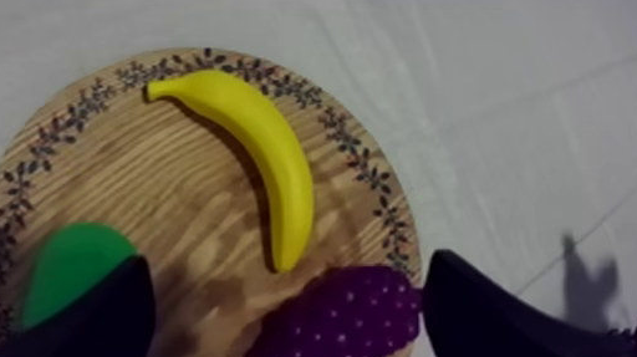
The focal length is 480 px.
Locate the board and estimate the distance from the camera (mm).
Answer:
(115, 158), 308 mm

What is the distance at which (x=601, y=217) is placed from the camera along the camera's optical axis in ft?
1.651

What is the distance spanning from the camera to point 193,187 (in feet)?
1.084

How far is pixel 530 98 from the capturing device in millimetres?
501

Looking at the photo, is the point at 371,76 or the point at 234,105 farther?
the point at 371,76

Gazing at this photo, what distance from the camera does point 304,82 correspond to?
1.227 feet

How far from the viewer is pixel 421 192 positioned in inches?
16.02

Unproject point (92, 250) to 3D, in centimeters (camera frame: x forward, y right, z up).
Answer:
(24.5, -12.5, -4.0)

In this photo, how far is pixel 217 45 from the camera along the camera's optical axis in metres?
0.370

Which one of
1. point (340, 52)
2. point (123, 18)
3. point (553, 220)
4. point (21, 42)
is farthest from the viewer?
point (553, 220)

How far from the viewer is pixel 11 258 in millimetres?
262

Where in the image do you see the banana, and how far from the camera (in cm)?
(264, 151), 32.4 cm

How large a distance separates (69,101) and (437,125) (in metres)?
0.313

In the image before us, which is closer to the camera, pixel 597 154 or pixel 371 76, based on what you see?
pixel 371 76

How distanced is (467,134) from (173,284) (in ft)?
0.976

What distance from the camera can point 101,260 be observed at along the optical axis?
0.799 feet

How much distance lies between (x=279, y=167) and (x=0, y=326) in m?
0.218

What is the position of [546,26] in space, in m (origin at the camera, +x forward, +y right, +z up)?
(0.561, 0.303, 0.199)

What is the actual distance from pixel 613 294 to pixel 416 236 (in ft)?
1.011
